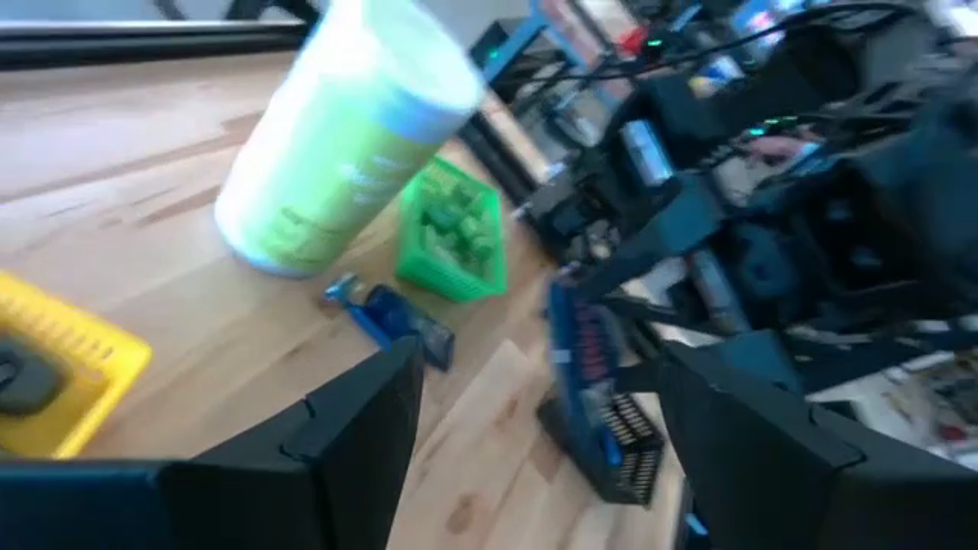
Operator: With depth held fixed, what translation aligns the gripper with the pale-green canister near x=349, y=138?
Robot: The planar move that aligns the end effector with the pale-green canister near x=349, y=138 is 9.9 centimetres left and 3.3 centimetres up.
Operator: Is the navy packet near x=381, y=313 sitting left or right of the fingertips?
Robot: To grasp the navy packet near x=381, y=313, the jaws have to slide left.
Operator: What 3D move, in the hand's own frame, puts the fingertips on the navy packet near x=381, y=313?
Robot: In the tool frame, the offset from the fingertips to the navy packet near x=381, y=313 is 11.0 centimetres left, 12.5 centimetres down and 30.9 centimetres forward.
